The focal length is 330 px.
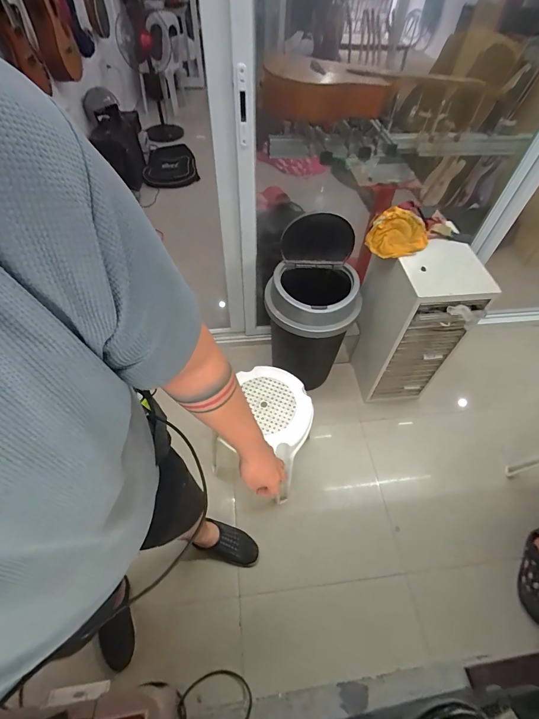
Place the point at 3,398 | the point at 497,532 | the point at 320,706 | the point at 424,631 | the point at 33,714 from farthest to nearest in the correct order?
1. the point at 497,532
2. the point at 424,631
3. the point at 320,706
4. the point at 33,714
5. the point at 3,398

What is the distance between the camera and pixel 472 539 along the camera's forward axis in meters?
1.287

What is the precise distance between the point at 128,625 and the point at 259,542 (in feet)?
1.650

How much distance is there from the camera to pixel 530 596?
1138 mm

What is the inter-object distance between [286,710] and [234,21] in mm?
1842

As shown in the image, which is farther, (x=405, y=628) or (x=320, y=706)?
(x=405, y=628)

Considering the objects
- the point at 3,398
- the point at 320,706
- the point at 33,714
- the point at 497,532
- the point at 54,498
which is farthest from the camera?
the point at 497,532

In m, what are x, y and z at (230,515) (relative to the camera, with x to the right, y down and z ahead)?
(-0.156, 0.616, 1.307)

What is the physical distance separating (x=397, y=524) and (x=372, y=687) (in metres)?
0.497

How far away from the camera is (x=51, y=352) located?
170mm

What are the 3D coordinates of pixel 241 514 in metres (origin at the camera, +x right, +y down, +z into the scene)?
(-0.115, 0.635, 1.350)

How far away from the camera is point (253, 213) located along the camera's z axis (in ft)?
3.994

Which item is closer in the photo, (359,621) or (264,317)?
(359,621)

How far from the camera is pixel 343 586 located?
119.8 centimetres

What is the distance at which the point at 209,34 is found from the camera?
85.7 cm

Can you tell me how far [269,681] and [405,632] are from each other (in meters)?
0.469

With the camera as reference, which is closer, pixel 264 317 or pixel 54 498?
pixel 54 498

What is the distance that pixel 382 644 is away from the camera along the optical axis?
108.7cm

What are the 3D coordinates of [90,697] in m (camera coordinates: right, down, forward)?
(-0.405, 0.764, 0.748)

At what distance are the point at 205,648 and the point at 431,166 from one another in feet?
7.244

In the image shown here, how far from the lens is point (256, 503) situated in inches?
54.12

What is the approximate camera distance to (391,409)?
155.6 cm

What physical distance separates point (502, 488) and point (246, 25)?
1766 millimetres
